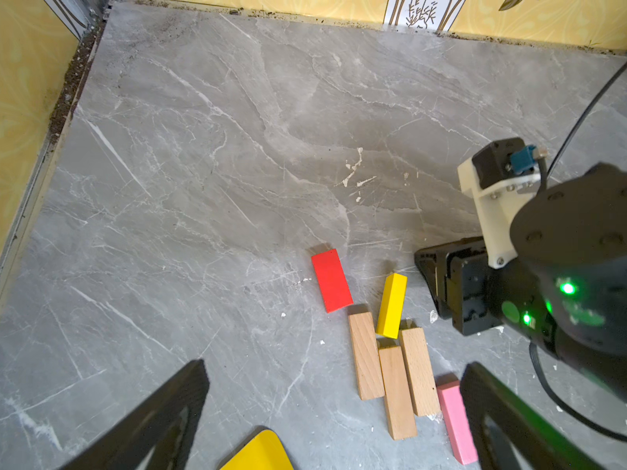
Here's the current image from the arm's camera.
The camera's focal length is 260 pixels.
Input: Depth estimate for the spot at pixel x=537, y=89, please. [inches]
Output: 15.7 in
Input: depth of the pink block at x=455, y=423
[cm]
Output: 25.3 cm
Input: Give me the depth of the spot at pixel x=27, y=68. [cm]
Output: 35.5 cm
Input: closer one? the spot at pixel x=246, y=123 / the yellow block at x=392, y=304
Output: the yellow block at x=392, y=304
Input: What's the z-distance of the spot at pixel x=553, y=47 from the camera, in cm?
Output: 43.3 cm
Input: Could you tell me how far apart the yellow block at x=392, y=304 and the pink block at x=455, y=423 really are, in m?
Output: 0.120 m
